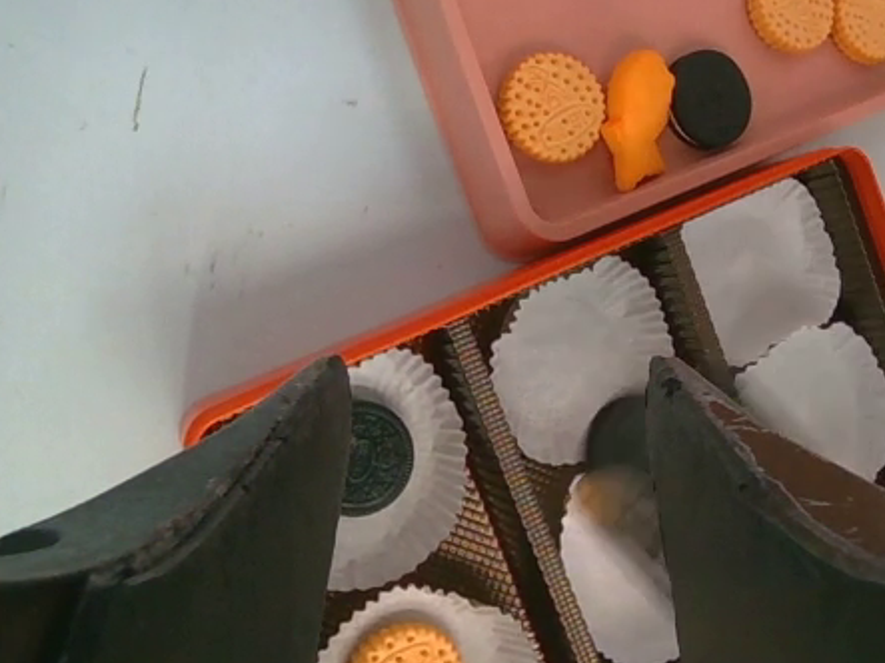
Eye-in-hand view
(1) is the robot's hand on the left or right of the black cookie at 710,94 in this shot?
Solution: Left.
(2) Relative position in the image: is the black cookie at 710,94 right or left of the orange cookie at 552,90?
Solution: Right.
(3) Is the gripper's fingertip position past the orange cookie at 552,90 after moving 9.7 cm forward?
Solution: Nope.
